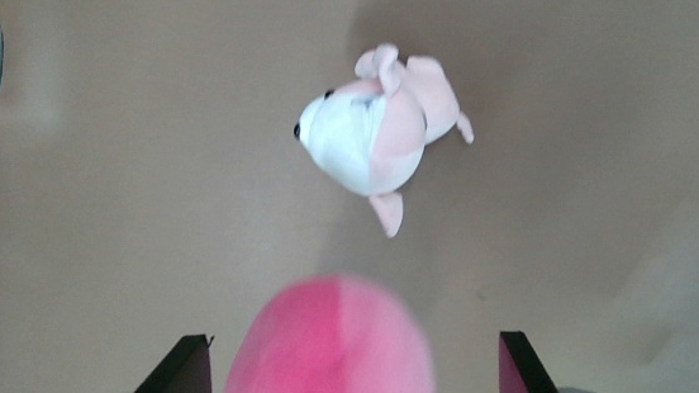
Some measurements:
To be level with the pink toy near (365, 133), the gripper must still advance 249 mm.
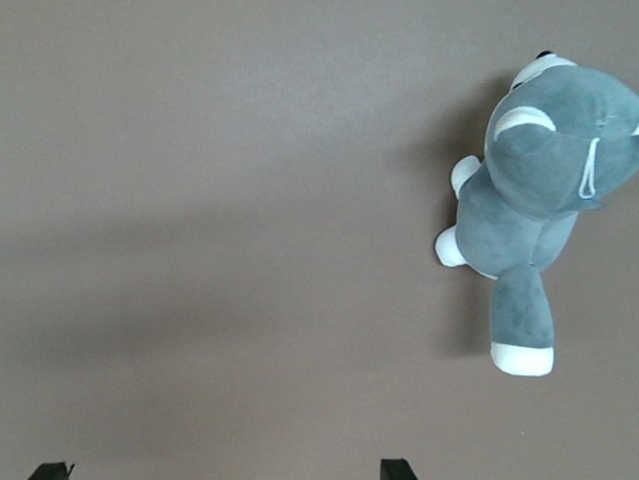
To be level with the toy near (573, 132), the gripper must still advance 229 mm.
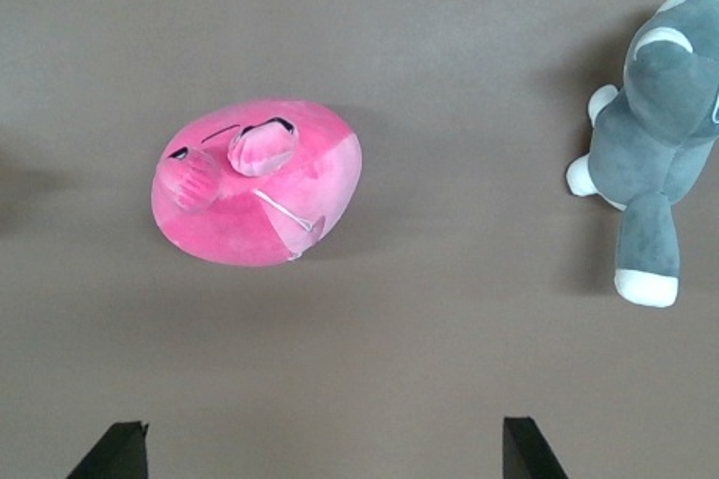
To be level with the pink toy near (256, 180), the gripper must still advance 311 mm.
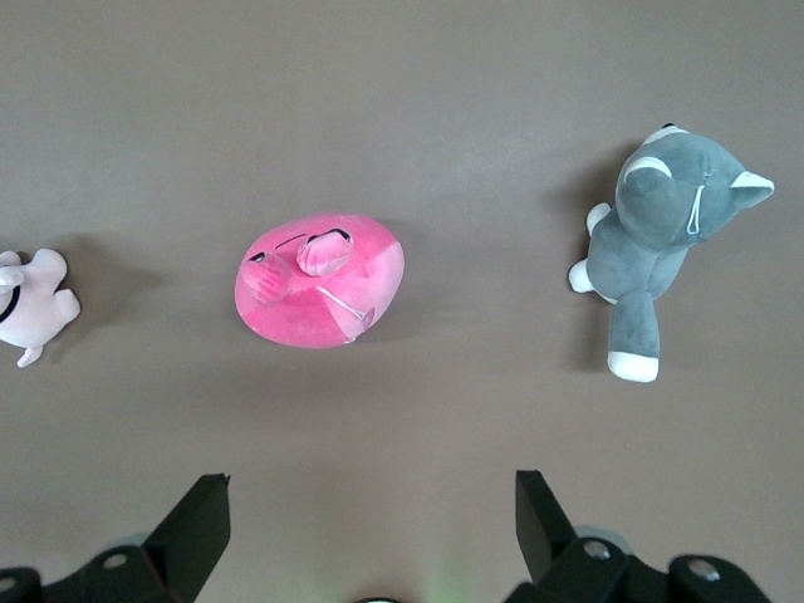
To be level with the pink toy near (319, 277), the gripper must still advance 308 mm.
